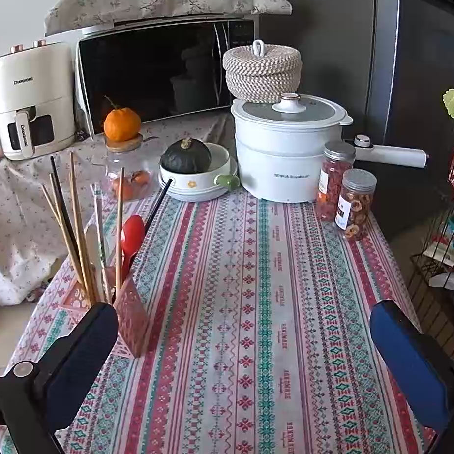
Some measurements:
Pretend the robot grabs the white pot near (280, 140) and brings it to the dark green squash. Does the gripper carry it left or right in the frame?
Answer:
left
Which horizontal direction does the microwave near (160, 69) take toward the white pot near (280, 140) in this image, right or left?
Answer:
right
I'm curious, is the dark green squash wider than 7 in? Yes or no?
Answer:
no
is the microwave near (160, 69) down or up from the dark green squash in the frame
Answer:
up
